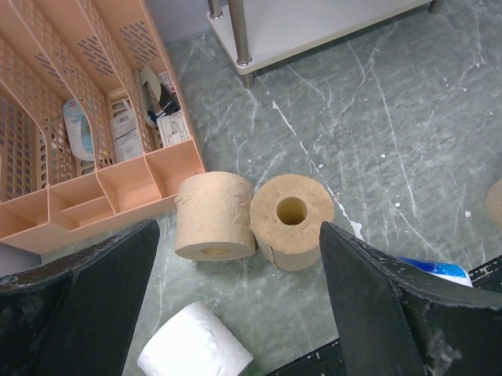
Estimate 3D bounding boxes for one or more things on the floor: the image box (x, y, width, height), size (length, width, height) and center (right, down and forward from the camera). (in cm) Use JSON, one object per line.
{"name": "brown paper roll", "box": [176, 172, 80, 89], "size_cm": [10.8, 10.8, 10.7], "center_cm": [-4.9, 5.1, 46.6]}

